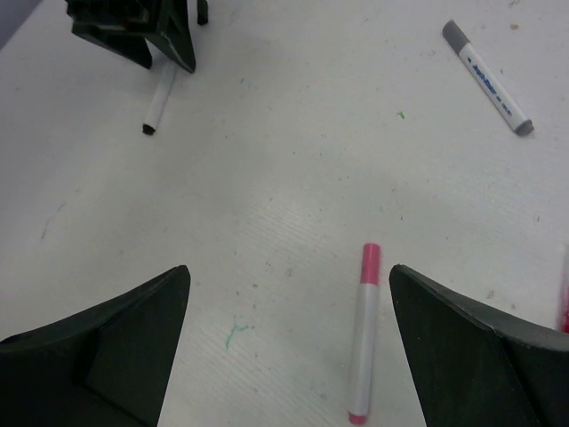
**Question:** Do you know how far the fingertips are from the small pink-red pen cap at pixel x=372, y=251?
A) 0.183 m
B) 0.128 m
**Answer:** B

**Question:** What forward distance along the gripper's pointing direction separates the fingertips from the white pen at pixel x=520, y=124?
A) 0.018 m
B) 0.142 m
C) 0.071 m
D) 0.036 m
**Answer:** B

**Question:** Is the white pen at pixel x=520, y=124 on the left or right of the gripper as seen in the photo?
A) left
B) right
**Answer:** B

